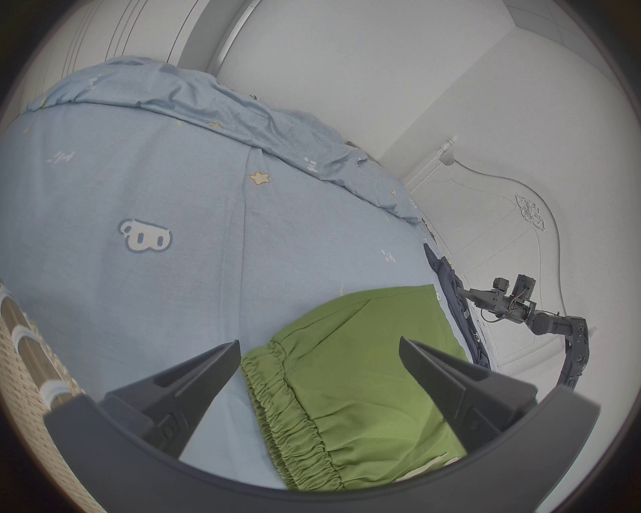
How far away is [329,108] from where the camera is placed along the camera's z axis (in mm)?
1067

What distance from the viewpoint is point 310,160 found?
38.3 cm

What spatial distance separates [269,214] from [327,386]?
0.683 feet

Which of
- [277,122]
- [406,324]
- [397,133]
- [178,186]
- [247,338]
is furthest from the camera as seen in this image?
[397,133]

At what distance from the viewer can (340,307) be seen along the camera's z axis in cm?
19.2

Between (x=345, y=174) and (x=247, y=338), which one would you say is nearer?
(x=247, y=338)

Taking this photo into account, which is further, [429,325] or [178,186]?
[429,325]

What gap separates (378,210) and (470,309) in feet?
2.392

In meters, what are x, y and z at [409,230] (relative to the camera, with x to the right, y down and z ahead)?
(0.366, -0.104, 0.651)

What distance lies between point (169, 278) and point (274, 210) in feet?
0.522

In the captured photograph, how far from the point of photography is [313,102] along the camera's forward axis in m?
1.010

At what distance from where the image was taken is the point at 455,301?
52.3cm

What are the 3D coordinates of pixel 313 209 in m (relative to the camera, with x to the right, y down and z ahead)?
(-0.009, -0.083, 0.299)

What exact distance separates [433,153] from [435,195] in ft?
1.123

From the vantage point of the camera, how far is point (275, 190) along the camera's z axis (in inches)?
10.45

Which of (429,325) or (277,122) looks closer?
(429,325)

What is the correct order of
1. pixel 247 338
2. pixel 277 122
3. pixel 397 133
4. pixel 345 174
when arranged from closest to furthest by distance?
1. pixel 247 338
2. pixel 277 122
3. pixel 345 174
4. pixel 397 133

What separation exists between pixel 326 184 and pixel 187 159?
0.978 ft

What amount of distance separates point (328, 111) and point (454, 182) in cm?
102.7

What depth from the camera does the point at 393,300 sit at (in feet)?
0.869

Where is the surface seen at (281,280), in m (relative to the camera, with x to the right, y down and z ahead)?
(-0.040, 0.024, 0.178)

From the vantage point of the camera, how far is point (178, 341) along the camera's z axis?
9.3cm

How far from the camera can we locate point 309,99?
3.241ft
